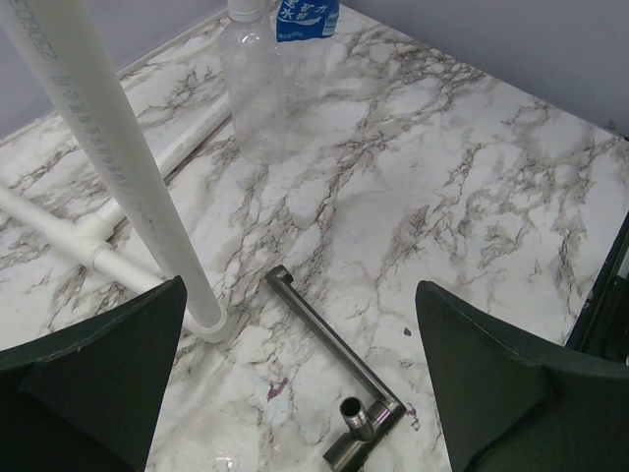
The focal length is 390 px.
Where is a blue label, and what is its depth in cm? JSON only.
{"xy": [302, 19], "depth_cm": 44.4}
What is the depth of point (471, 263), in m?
0.45
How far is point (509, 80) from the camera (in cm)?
65.4
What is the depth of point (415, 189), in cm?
50.5
